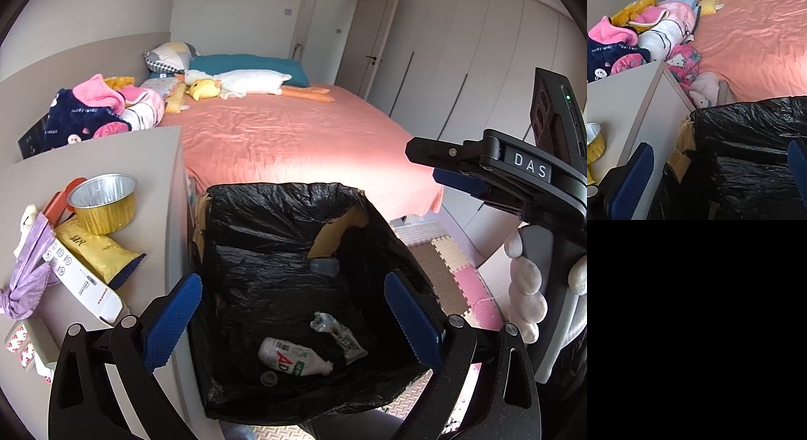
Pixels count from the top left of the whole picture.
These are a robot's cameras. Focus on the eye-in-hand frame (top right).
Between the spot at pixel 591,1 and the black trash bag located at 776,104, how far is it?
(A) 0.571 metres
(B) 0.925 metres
B

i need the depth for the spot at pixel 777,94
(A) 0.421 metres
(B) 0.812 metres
B

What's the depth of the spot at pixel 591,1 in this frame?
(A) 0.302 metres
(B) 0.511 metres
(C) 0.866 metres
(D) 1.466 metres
C

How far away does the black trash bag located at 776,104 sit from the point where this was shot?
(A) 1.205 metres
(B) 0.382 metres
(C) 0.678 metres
B

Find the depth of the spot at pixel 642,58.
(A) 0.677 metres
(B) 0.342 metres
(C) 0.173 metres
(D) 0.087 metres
A

